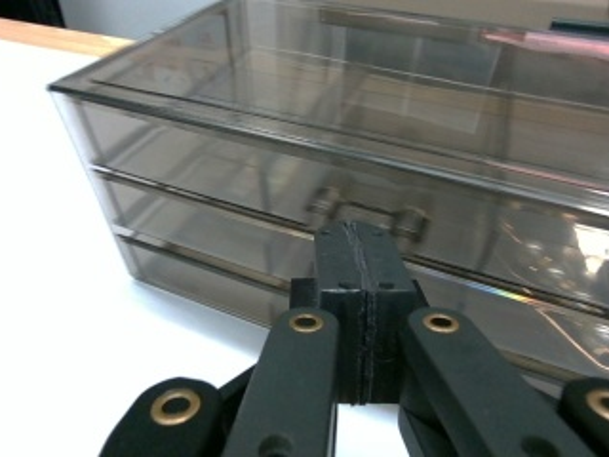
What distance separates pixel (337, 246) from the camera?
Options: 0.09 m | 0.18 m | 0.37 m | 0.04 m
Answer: 0.09 m
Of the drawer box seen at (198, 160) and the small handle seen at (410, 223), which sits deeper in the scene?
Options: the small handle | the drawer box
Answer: the drawer box
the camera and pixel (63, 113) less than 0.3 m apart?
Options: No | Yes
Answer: Yes
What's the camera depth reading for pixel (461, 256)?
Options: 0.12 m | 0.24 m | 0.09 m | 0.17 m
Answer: 0.12 m
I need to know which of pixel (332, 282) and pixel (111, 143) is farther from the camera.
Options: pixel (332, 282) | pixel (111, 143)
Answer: pixel (111, 143)
